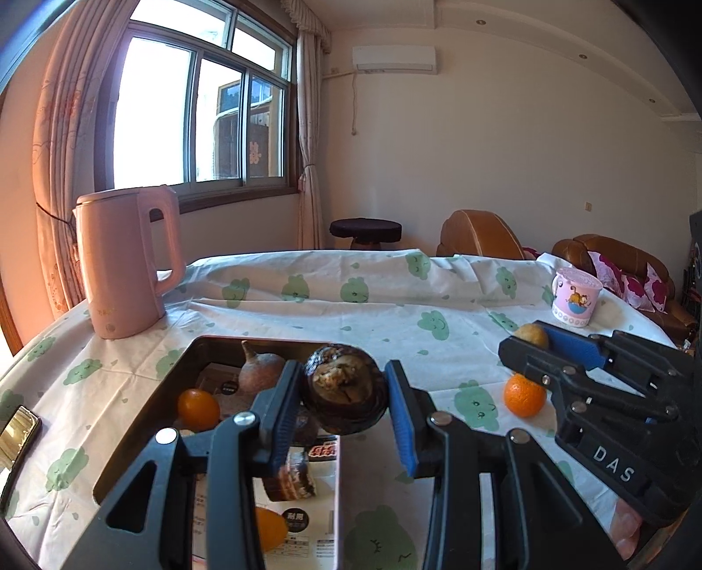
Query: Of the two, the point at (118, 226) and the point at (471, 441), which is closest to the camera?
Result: the point at (471, 441)
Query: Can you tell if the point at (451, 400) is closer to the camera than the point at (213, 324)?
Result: yes
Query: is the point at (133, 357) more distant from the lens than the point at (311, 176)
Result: no
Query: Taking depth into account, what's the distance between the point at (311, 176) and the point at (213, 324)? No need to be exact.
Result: around 215 cm
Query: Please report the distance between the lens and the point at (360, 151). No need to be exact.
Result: around 227 cm
